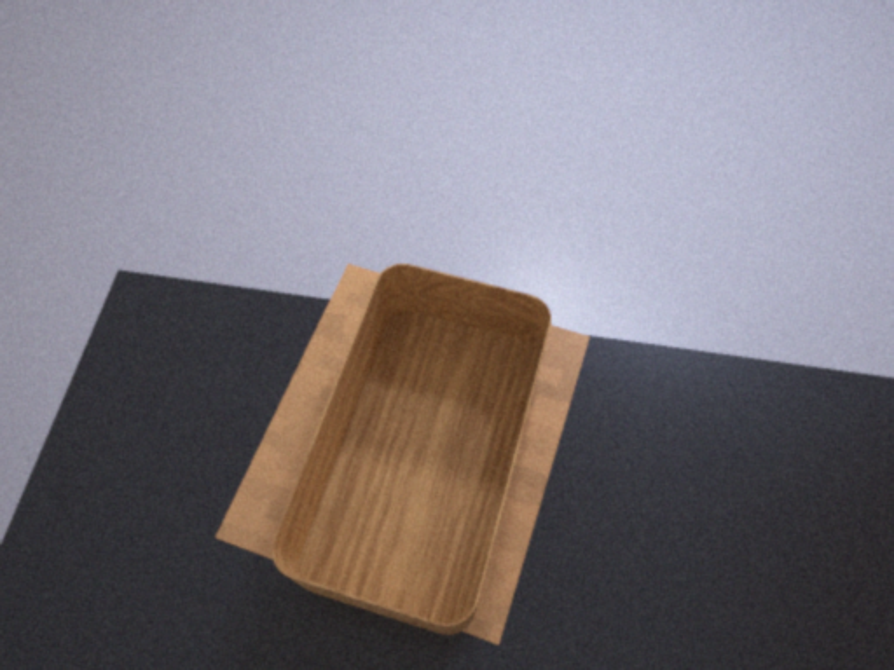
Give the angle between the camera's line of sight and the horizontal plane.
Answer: 64°
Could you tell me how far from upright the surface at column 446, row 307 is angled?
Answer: 0°
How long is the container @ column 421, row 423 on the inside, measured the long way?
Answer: 29.8 cm
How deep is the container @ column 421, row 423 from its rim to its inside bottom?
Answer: 9.5 cm
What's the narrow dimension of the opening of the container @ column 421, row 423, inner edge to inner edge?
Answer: 16.7 cm
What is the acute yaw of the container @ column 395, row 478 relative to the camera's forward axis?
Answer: 18°
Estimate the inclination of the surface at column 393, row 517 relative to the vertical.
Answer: 90°
